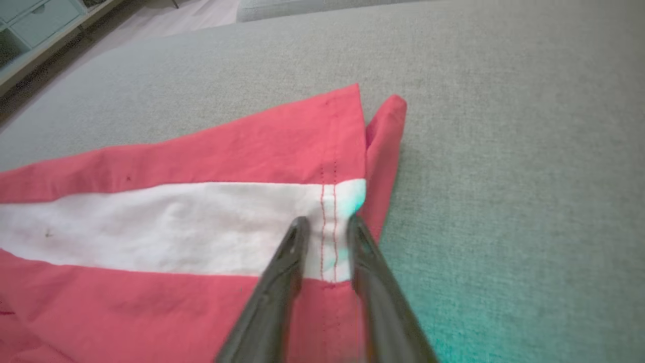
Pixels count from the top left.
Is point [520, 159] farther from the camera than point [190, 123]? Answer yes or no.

No.

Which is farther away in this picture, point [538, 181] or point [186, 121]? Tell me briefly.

Farther: point [186, 121]

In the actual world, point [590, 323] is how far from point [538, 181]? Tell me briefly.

Roughly 6.3 centimeters.

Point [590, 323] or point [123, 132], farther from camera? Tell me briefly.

Farther: point [123, 132]

